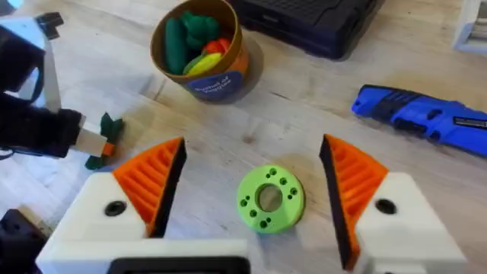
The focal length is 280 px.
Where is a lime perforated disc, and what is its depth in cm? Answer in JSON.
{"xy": [268, 221], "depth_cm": 35.9}
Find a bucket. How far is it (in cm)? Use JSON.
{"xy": [214, 84], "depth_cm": 40.4}
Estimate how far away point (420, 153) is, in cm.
34.7
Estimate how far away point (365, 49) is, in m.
0.42
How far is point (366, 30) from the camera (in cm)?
42.8
